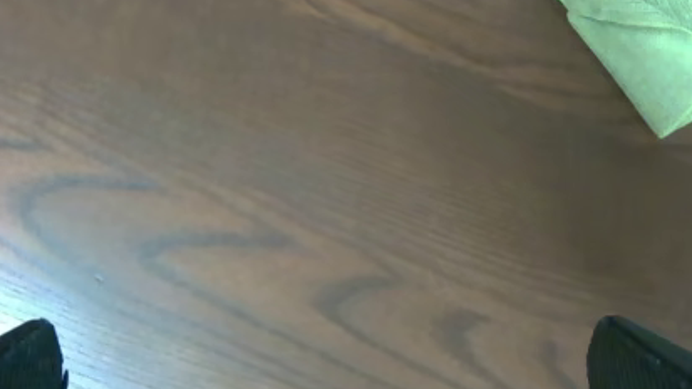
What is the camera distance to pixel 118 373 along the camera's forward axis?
14.74 inches

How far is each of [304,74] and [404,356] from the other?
228 millimetres

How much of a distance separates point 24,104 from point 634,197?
48.7cm

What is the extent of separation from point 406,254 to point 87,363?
0.24m

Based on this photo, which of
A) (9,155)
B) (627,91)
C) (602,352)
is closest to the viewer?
(602,352)

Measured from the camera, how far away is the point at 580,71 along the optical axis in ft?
1.54

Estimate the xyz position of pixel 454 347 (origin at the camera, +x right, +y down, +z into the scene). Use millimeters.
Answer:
(80, 112, 413)

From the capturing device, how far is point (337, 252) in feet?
1.35

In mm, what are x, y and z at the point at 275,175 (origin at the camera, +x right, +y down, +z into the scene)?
(-54, -15, 413)

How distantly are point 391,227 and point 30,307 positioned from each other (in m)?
0.26

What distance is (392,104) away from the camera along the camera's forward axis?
1.434 ft

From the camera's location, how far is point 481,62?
1.495 ft

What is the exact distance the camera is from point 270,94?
16.65 inches

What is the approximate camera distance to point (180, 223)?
397 mm

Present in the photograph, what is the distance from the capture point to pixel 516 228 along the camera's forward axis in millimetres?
436

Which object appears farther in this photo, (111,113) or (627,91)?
(627,91)

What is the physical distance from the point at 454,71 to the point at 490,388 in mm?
247

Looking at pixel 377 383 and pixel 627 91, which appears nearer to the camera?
pixel 377 383

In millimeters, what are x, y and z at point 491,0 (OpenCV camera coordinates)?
(126, -168, 467)

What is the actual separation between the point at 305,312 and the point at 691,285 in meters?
0.31

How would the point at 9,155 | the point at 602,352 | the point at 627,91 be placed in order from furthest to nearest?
the point at 627,91 → the point at 9,155 → the point at 602,352

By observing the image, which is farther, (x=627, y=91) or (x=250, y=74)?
(x=627, y=91)

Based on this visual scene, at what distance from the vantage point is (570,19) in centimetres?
46.5
